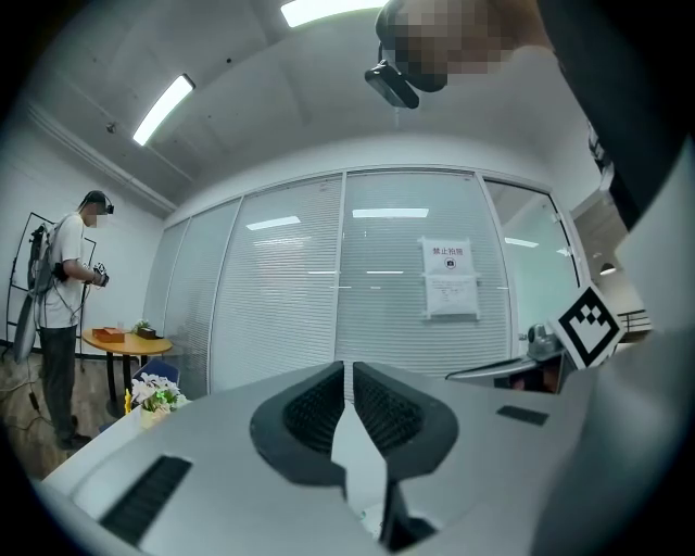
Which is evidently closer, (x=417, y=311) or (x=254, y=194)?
(x=417, y=311)

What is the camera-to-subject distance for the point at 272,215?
1.321m

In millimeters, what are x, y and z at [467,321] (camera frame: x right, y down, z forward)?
(699, 246, 811)

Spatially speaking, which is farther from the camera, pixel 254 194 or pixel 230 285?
pixel 254 194

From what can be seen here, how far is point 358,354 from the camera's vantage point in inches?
35.31

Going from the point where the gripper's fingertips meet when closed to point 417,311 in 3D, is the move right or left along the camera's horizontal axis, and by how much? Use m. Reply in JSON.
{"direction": "right", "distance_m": 0.397}

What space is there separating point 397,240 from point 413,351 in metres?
0.678

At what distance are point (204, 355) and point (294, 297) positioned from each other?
1.117m

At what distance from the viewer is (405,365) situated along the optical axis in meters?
0.829

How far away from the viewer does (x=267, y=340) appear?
1048 mm

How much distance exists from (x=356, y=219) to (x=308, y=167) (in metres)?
0.830

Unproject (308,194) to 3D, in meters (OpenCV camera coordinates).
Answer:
(-0.321, -0.721, 1.283)

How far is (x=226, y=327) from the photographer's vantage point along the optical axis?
1.155 meters

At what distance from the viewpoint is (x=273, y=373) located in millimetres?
985

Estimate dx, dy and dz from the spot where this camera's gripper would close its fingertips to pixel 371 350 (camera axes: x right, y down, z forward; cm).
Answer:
(13.6, 35.1, 77.9)

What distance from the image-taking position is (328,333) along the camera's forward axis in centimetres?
96.6

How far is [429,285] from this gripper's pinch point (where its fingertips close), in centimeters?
92.1

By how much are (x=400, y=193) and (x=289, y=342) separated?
1.305 m

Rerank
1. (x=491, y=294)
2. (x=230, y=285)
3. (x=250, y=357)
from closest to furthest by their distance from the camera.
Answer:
(x=491, y=294) < (x=250, y=357) < (x=230, y=285)

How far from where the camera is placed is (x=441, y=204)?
1.013m

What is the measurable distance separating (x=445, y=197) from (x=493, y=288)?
28.16 inches

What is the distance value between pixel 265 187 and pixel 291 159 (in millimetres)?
433

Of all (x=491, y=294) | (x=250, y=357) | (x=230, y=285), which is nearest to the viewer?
(x=491, y=294)

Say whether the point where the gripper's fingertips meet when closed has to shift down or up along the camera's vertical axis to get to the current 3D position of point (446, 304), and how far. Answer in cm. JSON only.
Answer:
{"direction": "down", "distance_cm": 9.0}

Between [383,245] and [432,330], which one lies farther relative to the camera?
[383,245]

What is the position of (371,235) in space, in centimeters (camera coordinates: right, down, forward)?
(16.7, -29.6, 105.9)

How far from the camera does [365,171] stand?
1.211 m
